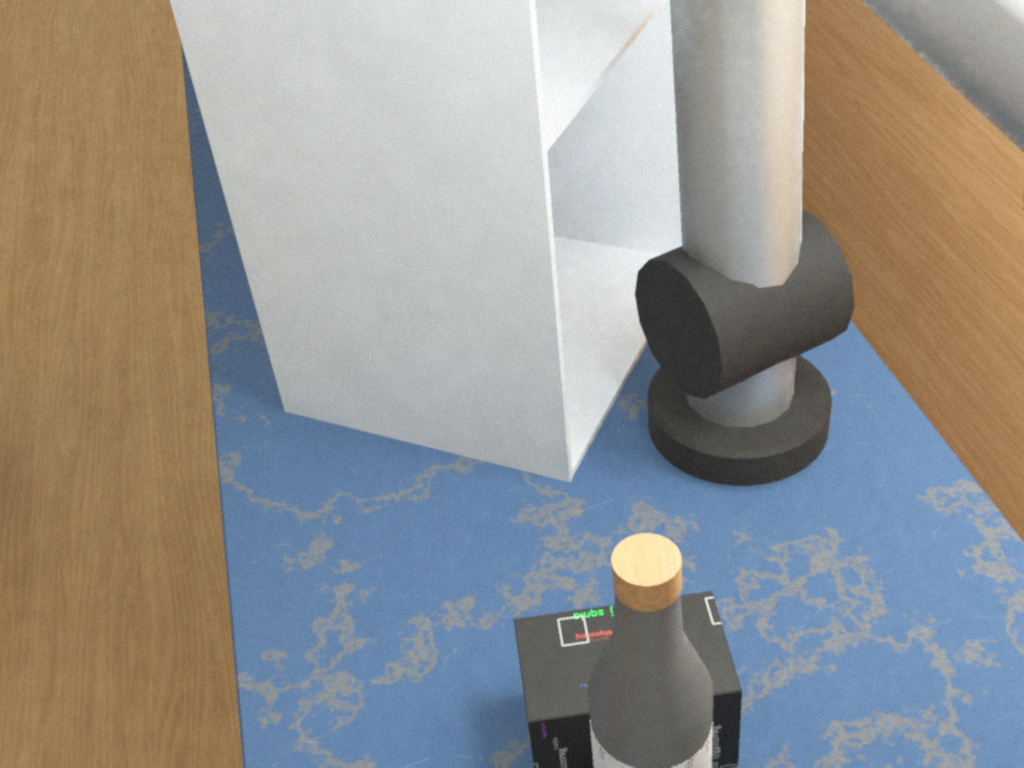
Q1. camera to point [768, 381] distance pls
A1. 85.2 cm

Q2. depth from camera for point [444, 437]
A2. 92.5 cm

Q3. Distance of point [582, 685] relative to the bottle at [649, 669]?
A3. 12.6 cm

Q4. How far is point [407, 263] from point [580, 231]?
A4. 32.7 cm

